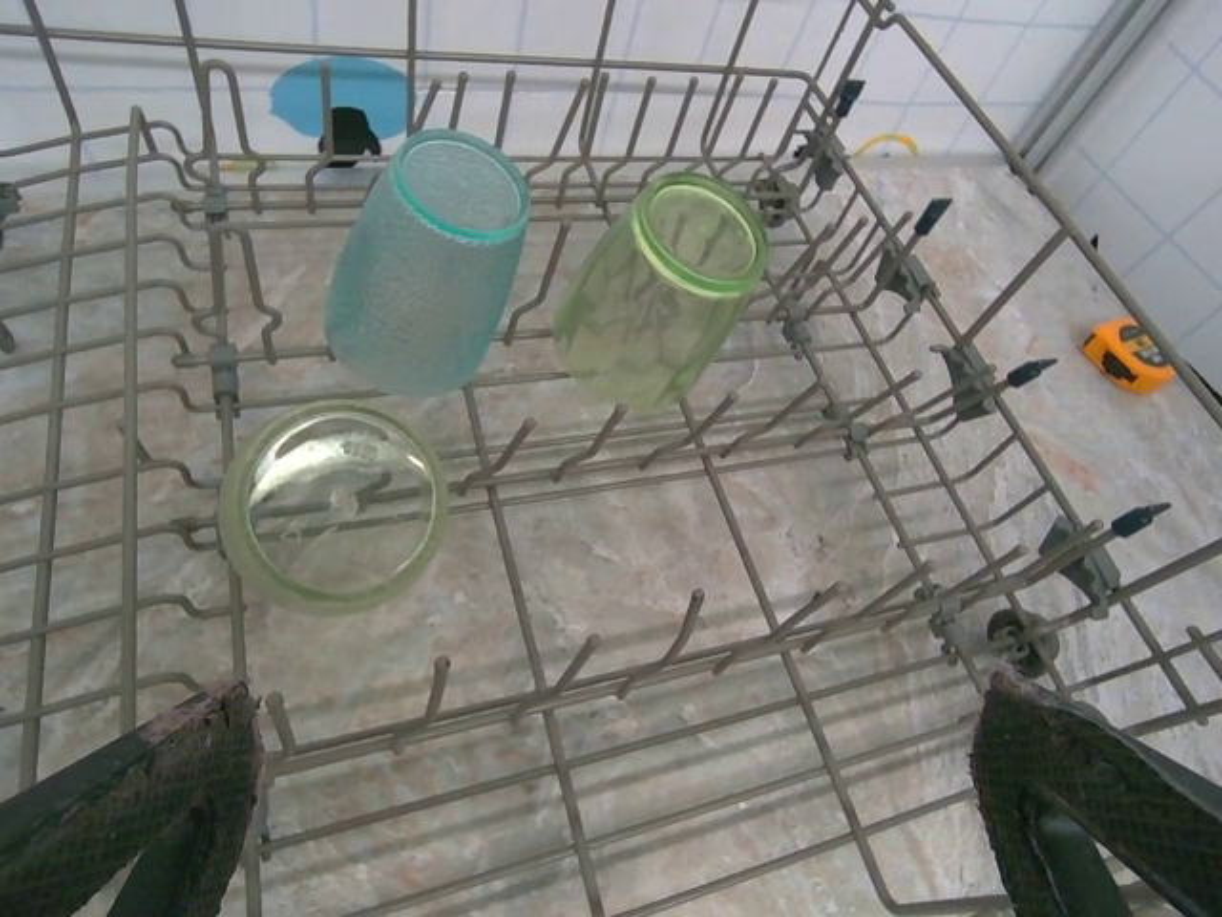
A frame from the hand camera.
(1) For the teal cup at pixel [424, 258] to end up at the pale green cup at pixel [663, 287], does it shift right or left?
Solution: Right.
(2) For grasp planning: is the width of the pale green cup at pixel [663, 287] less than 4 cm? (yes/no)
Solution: No.
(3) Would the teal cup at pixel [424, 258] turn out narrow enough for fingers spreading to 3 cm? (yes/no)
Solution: No.
